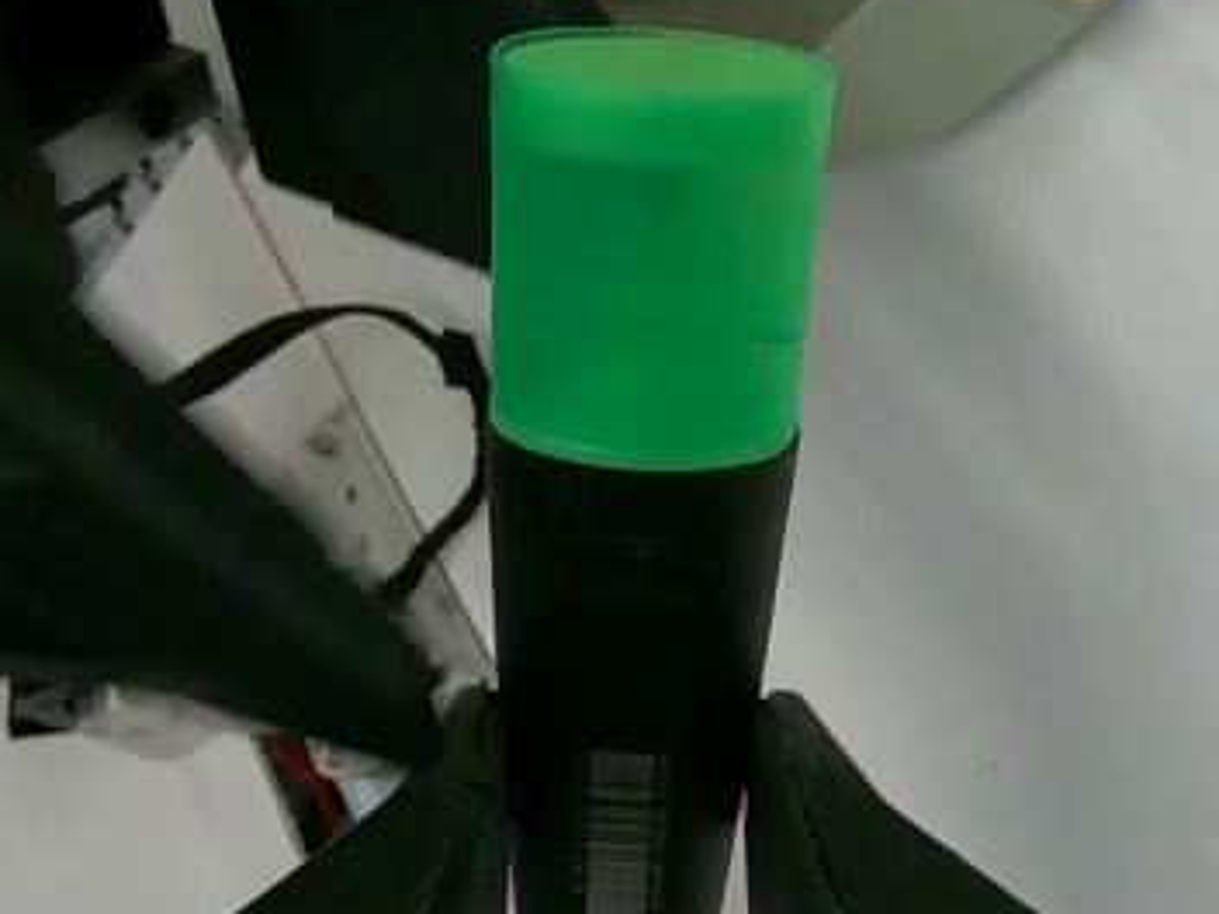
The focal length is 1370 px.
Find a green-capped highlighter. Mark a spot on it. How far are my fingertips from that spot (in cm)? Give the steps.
Where the fingertips would meet: at (637, 720), depth ≈ 14.9 cm
Green-capped highlighter: at (656, 157), depth ≈ 10.0 cm
Ahead = object depth − fingertip depth = 10.0 − 14.9 = -4.9 cm
Right of the fingertips ≈ 0.2 cm
Down from the fingertips ≈ -4.8 cm
Straight-line distance = √(ahead² + right² + down²) = √((-4.9)² + 0.2² + (-4.8)²) = 6.9 cm
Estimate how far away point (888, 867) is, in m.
0.094
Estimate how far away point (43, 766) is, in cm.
69.0
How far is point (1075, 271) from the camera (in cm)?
39.7
